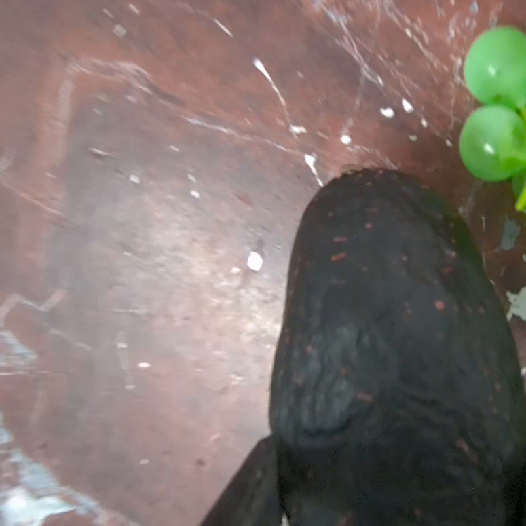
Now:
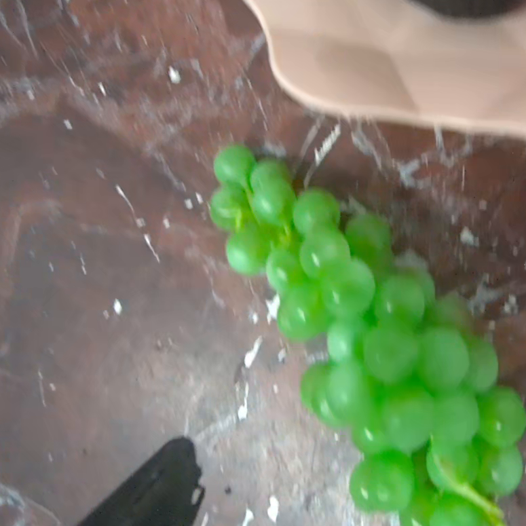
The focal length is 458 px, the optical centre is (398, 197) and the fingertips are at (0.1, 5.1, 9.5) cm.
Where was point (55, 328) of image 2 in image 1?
[147, 279]
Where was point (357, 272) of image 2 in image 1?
out of view
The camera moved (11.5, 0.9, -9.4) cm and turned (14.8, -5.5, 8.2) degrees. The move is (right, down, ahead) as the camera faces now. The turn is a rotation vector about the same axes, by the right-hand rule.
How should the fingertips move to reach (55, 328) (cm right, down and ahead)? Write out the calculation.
Same point in image 1: (147, 279)
Lens distortion: small
Corrected for the turn = (147, 279) rotated by (-14.8, 5.5, -8.2) degrees = (205, 437)
Disparity in x = 205 − 55 = 150 px
Pixels from centre = 205 − 398 = -193 px
Depth = (focal length × move right − pixels from centre × move ahead) / disparity = (458 × 11.5 − (-193) × (-9.4)) / 150 = (5267 − 1814.2) / 150 = 3452.8 / 150 = 23.0 cm
Right of the camera ≈ -17.3 cm
Down from the camera ≈ 6.2 cm
Offset = (right, down, depth) − fingertips = (-17.3, 6.2, 23.0) − (0.1, 5.1, 9.5) = (-17.4, 1.1, 13.5) cm
Between the fingers? no
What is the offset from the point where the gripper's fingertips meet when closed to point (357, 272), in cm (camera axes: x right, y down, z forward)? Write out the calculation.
Same point in image 1: out of view, so can't triangulate
Estimated depth ≈ 15.5 cm
Right of the camera ≈ -1.4 cm
Down from the camera ≈ 2.3 cm
Offset = (right, down, depth) − fingertips = (-1.4, 2.3, 15.5) − (0.1, 5.1, 9.5) = (-1.5, -2.8, 6.0) cm
Between the fingers? no
